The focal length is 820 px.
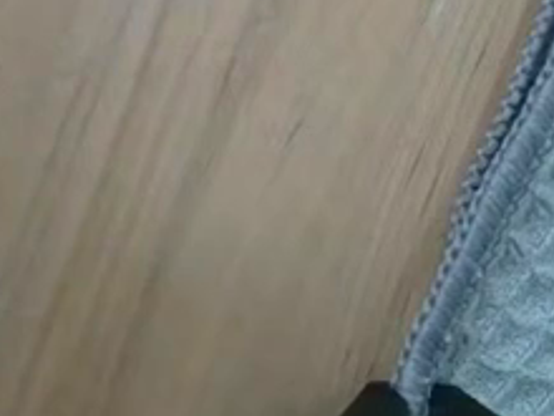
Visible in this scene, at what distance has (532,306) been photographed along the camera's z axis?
110mm

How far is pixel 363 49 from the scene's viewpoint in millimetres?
104

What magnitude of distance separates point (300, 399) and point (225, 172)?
3.0 centimetres

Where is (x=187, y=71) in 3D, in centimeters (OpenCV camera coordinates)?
(-1.0, -1.5, 9.7)

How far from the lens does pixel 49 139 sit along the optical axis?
0.305ft

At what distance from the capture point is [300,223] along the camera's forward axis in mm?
103

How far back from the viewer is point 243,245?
10.0 centimetres

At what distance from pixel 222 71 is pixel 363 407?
43 millimetres

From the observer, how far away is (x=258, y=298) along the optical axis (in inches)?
3.98

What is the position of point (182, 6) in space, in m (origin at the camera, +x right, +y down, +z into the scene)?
(-0.010, -0.023, 0.097)

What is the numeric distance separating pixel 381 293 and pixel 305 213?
0.049ft

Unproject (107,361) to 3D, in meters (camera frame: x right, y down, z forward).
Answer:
(-0.020, 0.018, 0.096)

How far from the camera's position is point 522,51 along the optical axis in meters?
0.11

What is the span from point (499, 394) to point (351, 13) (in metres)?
0.06

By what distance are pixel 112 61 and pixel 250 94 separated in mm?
16

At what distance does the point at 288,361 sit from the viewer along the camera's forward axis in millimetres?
103

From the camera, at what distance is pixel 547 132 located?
10.9 cm

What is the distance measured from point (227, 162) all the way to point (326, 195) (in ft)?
0.04
